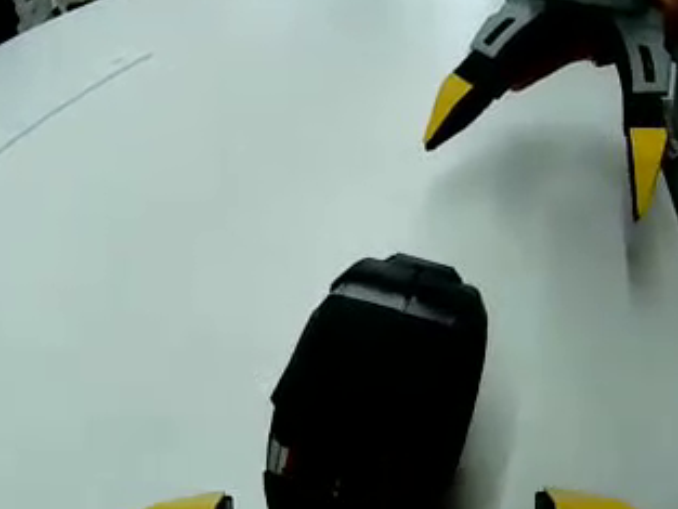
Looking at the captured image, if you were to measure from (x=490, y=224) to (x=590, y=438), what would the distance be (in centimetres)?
13.6

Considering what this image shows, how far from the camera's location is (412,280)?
12.1 centimetres

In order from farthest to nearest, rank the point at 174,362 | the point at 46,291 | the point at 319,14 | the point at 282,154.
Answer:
the point at 319,14, the point at 282,154, the point at 46,291, the point at 174,362

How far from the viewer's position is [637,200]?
20.2cm

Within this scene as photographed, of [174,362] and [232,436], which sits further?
[174,362]

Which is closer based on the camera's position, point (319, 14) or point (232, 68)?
point (232, 68)

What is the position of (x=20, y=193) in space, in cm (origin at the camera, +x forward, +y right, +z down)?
(30.3, -26.0, -5.0)

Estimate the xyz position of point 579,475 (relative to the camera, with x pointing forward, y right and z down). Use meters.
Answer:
(0.146, 0.091, 0.087)

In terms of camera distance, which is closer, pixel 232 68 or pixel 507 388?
pixel 507 388

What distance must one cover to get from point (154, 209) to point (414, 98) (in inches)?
9.13

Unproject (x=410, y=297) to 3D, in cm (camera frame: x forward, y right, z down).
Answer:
(11.6, 1.8, 1.1)

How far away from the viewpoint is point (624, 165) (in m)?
0.303

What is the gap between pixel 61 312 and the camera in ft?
0.711

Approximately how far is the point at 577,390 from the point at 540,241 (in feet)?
0.319

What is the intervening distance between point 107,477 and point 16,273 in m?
0.159

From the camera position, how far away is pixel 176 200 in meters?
0.280

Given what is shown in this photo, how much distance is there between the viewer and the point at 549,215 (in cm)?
25.9

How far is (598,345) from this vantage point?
189 mm

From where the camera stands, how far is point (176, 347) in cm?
20.1

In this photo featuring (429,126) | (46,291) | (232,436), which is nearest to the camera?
(232,436)

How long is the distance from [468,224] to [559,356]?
0.317 ft

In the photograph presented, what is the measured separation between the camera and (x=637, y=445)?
15.0 centimetres

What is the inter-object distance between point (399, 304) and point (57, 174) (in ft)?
1.077
